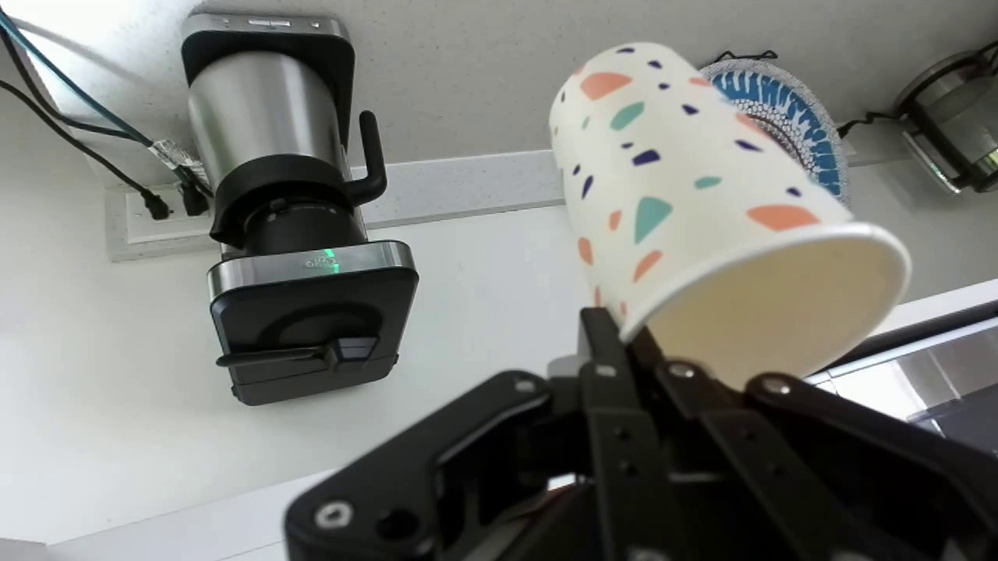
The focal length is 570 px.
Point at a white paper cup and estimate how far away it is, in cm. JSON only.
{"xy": [788, 291], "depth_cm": 18.5}
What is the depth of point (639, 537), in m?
0.072
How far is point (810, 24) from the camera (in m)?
0.903
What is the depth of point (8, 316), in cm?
65.1
